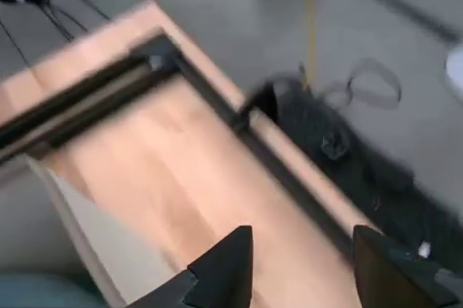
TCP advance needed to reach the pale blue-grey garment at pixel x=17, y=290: 0.108 m
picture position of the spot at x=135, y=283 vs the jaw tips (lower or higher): lower
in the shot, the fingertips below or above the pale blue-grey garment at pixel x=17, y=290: above
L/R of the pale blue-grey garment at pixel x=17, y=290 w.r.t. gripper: left
